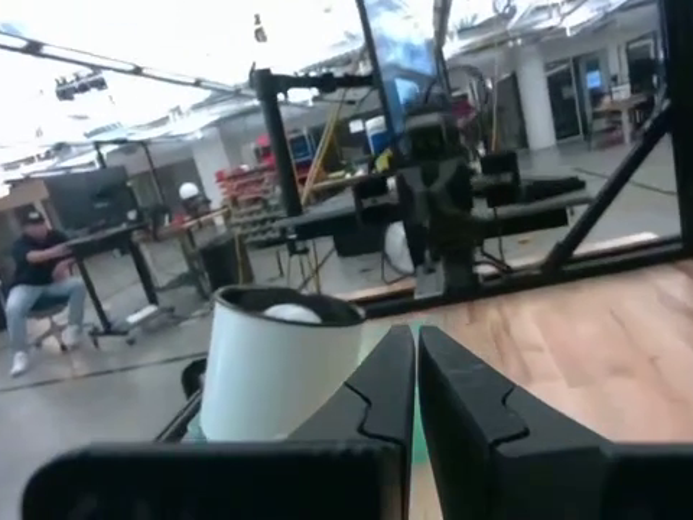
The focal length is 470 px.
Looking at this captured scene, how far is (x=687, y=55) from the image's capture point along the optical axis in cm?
62.5

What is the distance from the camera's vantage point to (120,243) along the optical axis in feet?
13.604

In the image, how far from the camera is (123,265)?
438.9 centimetres

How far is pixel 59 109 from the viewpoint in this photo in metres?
4.188

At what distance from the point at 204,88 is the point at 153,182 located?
0.975m

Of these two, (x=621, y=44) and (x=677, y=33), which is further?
(x=621, y=44)

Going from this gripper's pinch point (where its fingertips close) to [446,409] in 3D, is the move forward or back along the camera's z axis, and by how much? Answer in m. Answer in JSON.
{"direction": "back", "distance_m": 0.032}

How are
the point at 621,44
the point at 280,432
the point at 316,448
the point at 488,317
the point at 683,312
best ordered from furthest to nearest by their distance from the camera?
1. the point at 621,44
2. the point at 488,317
3. the point at 683,312
4. the point at 280,432
5. the point at 316,448

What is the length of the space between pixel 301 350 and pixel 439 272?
1.847 ft

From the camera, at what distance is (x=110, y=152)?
14.150ft

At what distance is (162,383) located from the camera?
2.704 metres

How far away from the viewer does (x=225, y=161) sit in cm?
447.1

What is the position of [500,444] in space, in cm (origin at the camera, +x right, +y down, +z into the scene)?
(1.9, 2.3, 5.6)

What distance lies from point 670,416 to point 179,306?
12.844ft

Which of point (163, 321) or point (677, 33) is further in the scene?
point (163, 321)

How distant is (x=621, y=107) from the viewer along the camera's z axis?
12.105 ft

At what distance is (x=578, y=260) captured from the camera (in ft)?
2.601

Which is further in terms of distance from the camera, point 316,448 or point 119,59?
point 119,59

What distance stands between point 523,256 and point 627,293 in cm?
23.7

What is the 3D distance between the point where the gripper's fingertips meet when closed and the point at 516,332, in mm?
587

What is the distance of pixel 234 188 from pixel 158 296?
117.7cm

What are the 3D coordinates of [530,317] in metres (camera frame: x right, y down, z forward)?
(0.273, 0.085, 0.678)

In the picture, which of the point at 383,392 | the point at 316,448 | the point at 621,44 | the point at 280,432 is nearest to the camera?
the point at 316,448

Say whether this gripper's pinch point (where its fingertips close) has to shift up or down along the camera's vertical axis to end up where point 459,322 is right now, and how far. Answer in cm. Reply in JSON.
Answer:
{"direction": "down", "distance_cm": 7.8}

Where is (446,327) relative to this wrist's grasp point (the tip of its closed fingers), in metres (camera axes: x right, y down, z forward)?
(0.141, 0.085, 0.613)

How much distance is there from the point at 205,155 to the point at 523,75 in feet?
9.424

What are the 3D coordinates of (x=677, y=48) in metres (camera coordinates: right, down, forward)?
(0.464, -0.296, 0.625)
